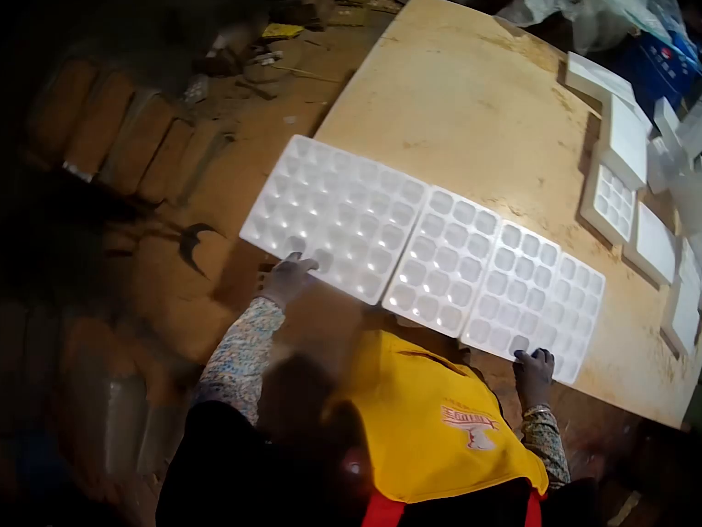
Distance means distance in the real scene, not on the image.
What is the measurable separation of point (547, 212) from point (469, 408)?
0.60 metres

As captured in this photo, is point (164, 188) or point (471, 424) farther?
point (164, 188)

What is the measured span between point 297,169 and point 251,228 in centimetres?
18.5

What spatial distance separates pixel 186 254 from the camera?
1427 millimetres

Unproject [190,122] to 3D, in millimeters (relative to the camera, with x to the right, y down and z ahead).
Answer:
(-910, -796, 1262)

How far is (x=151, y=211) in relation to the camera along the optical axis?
4.610 feet

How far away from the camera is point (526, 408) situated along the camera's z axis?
16.97 inches

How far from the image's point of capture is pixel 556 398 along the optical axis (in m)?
1.24

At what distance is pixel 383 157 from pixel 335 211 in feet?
0.68

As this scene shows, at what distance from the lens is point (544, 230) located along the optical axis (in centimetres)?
61.6

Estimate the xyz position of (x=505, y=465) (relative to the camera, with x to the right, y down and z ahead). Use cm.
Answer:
(14.4, 18.7, 18.1)

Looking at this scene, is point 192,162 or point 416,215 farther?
point 192,162

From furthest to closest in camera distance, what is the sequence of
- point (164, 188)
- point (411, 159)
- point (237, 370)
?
point (164, 188), point (411, 159), point (237, 370)

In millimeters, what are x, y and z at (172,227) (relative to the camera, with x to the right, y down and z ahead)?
(-1054, -207, 1416)

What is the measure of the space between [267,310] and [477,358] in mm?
1127

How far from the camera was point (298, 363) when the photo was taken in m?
1.37

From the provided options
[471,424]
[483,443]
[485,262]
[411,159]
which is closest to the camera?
[483,443]

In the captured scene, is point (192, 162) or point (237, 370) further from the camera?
point (192, 162)

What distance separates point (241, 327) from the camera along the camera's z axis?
0.44 meters

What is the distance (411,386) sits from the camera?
0.37 m

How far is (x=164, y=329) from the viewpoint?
127.8cm

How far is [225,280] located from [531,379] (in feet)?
4.85

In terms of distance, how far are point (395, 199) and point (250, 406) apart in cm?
50.3
